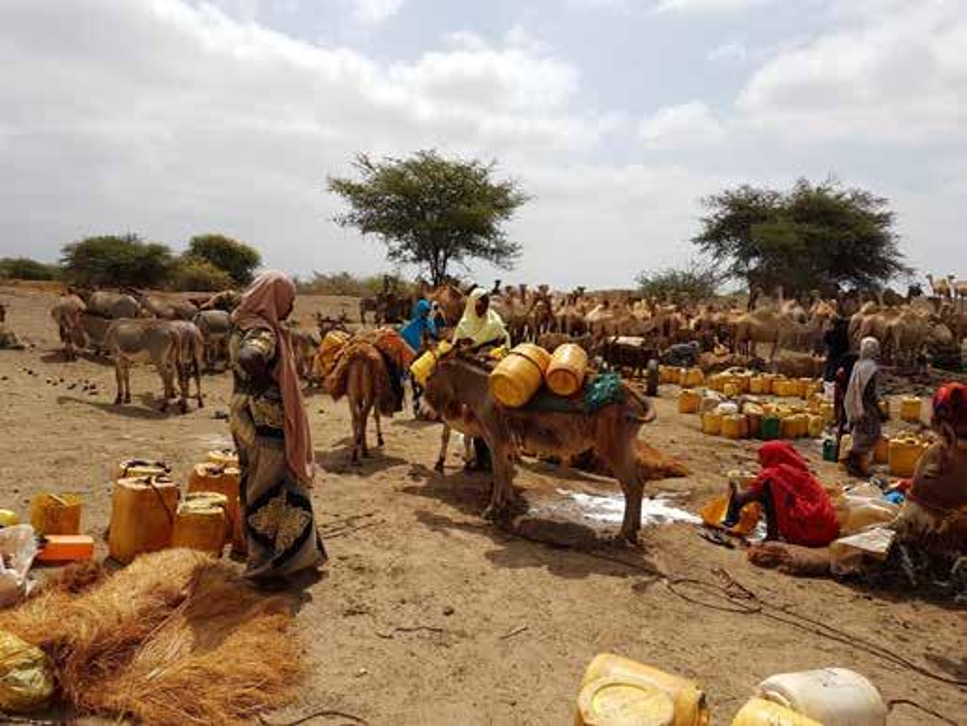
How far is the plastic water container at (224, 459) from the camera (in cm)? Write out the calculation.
Edges: (207, 458), (237, 458)
True size ~ 27.4 cm
Size in the image = 237 - 207 = 30 px
Focal length ~ 730 px
Distance = focal length * true size / size in the image = 730 * 27.4 / 30 = 666.7 cm
